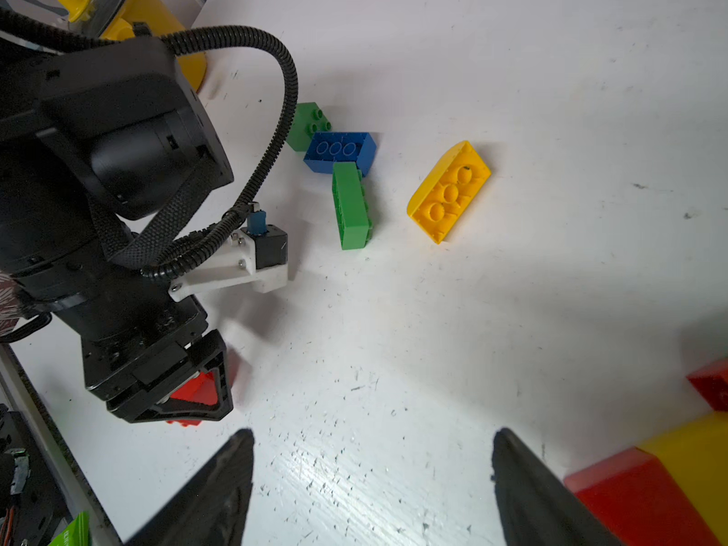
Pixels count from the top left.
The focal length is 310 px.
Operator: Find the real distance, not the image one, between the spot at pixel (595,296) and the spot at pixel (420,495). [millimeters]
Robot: Roughly 155 mm
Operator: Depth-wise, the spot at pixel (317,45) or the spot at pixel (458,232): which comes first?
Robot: The spot at pixel (458,232)
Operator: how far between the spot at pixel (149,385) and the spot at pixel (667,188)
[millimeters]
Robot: Roughly 336 mm
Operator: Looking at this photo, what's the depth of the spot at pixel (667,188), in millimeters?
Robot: Roughly 180 mm
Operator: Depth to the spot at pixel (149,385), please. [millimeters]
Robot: Roughly 193 mm
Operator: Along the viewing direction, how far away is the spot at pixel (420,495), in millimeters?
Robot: Roughly 190 mm
